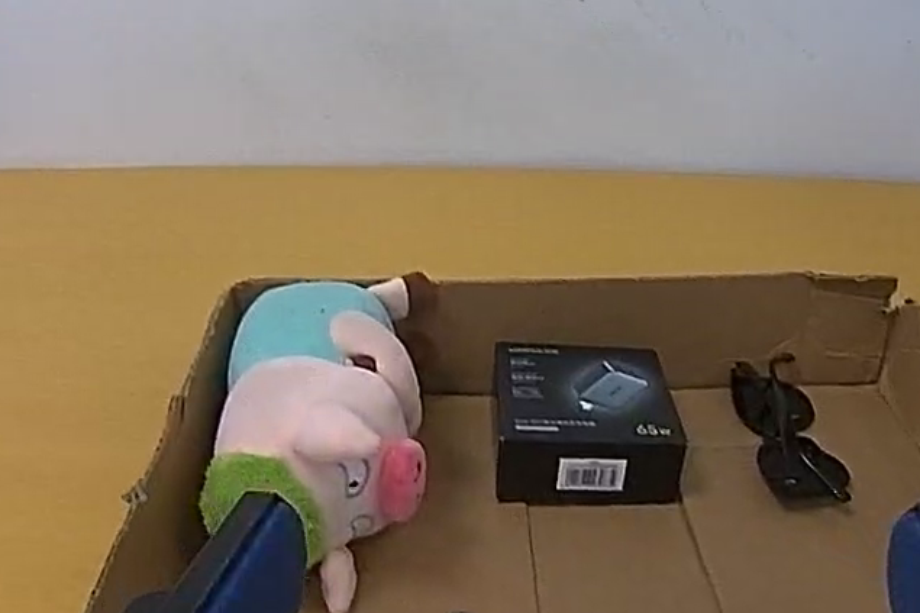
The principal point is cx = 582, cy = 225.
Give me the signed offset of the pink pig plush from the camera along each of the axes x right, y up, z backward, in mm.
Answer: (-117, -77, -365)
